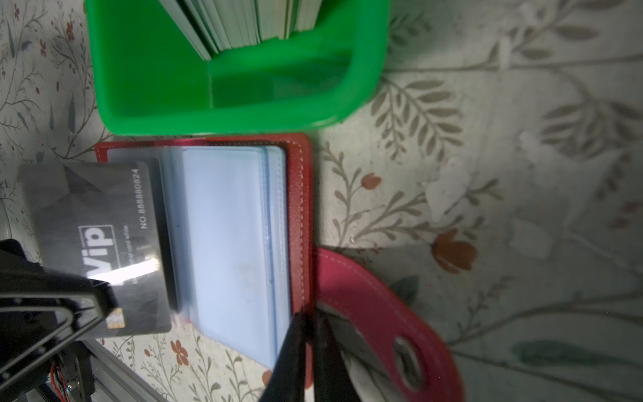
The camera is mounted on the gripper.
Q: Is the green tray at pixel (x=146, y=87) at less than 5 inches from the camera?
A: Yes.
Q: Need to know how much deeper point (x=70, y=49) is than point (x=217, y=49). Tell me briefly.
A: The gap is 3.0 inches.
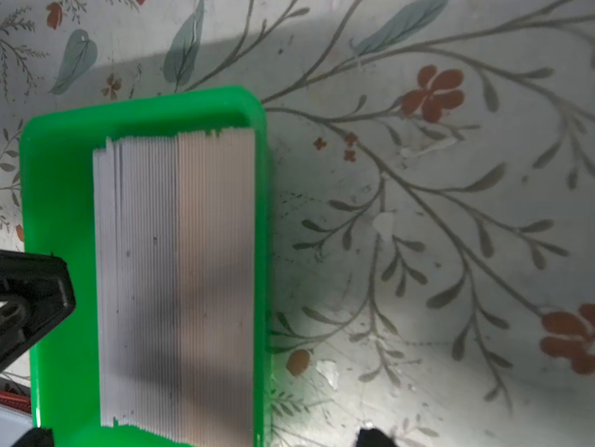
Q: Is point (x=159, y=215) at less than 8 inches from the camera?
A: Yes.
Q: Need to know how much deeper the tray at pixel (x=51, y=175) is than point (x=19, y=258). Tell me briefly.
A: The gap is 1.3 inches.
